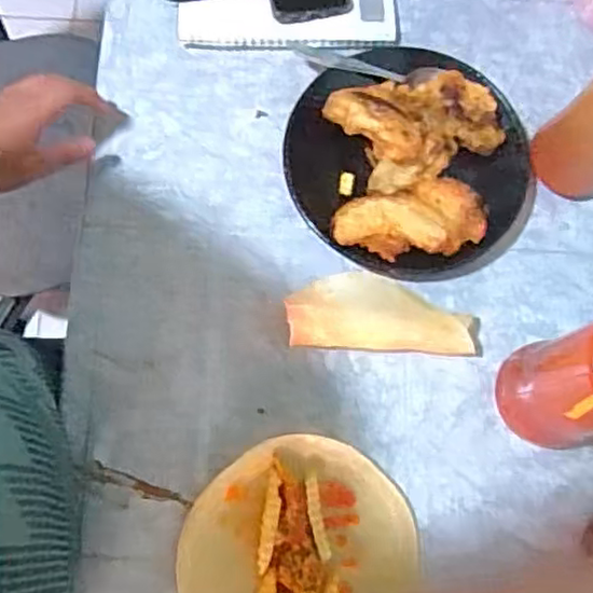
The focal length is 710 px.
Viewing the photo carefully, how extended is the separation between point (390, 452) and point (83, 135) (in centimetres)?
37.3

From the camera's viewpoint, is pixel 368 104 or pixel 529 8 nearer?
pixel 368 104

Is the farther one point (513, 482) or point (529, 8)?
point (529, 8)

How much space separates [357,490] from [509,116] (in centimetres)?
35.6

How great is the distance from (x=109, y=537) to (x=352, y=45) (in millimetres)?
485

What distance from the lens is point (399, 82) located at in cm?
65.0

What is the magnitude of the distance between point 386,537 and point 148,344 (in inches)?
9.96

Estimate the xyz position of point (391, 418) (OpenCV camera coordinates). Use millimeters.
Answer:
(81, 103, 603)

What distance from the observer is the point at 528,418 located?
58.1 centimetres

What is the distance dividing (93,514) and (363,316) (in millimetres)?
266

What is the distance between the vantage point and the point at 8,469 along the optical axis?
36.7 cm

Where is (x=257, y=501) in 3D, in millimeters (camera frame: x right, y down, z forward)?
(-31, 165, 584)

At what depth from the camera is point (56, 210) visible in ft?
3.565

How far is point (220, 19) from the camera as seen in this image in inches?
26.55

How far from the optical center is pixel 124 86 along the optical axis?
2.169 ft

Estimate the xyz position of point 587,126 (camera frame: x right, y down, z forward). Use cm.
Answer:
(24.2, -14.1, 57.7)

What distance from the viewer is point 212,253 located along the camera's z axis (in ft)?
2.075

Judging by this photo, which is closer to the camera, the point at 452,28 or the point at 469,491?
the point at 469,491

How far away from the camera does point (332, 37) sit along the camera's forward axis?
679 mm

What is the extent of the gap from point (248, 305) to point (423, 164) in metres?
0.196

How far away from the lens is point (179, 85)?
66.5 centimetres
